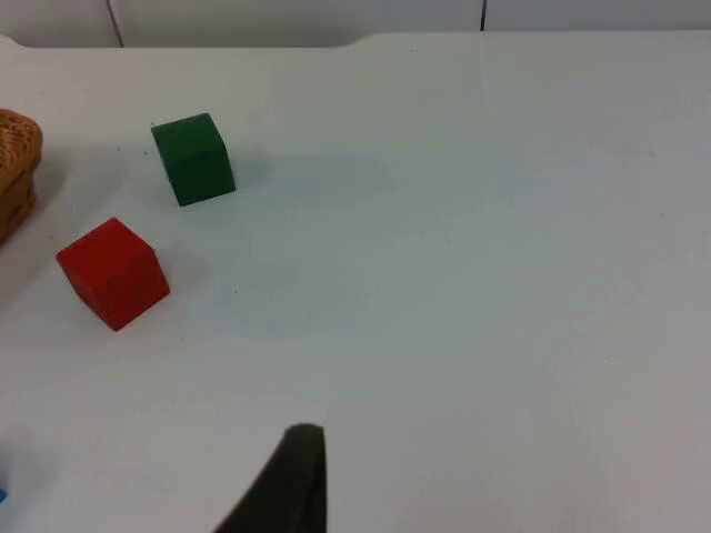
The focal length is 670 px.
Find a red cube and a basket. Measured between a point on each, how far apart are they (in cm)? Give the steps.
Red cube: pixel (112, 269), depth ≈ 46.3 cm
Basket: pixel (20, 133), depth ≈ 54.3 cm
Gap in the image plane ≈ 14.9 cm
Depth gap = 54.3 - 46.3 = 8.0 cm
Distance = sqrt(gap in the image plane^2 + depth gap^2) = sqrt(14.9^2 + 8.0^2) = 16.9 cm
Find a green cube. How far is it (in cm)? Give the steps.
Position in the image: (191, 147)
Edges: (182, 120), (208, 197)
Size in pixels = sqrt((208 - 182)^2 + (197 - 120)^2) = 81 px
Real size ≈ 6.6 cm
Depth = focal length * real size / size in pixels = 670 * 6.6 / 81 = 54.6 cm
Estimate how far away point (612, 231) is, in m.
0.535
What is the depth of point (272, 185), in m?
0.585
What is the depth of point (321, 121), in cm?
63.9
